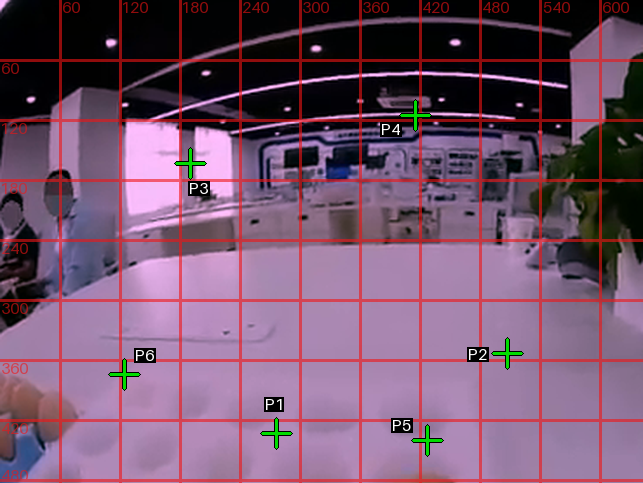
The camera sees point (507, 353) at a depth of 0.32 meters.
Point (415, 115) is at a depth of 5.92 meters.
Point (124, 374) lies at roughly 0.36 meters from the camera.
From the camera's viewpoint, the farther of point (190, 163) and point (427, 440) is point (190, 163).
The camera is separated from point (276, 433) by 0.20 meters.
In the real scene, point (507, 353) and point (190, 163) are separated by 6.96 meters, point to point.
